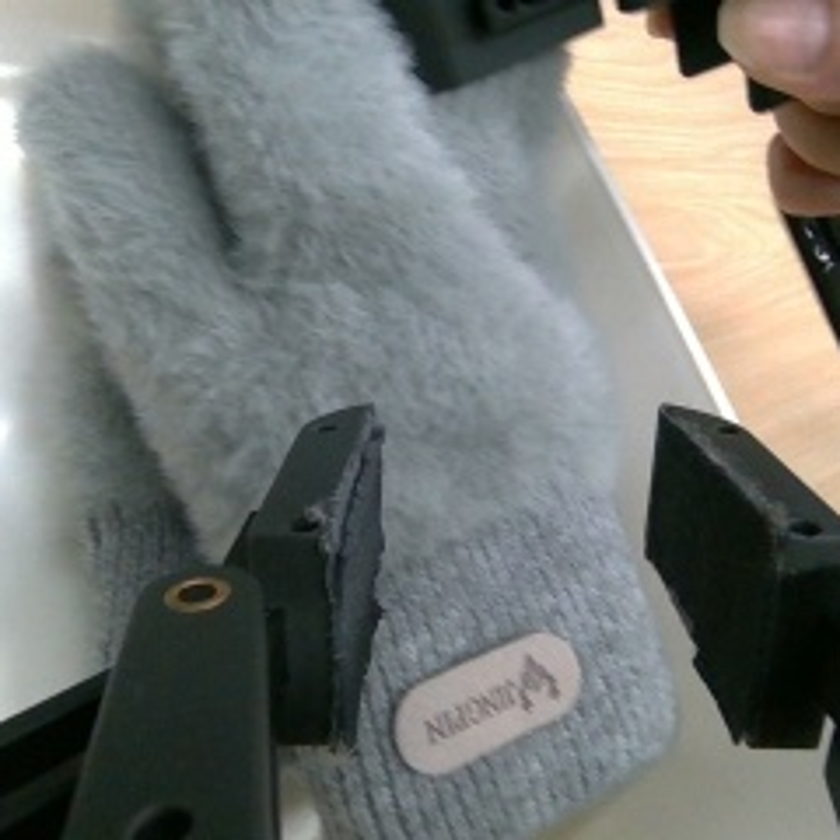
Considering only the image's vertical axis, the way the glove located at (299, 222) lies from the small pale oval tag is up.
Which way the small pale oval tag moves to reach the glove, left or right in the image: left.
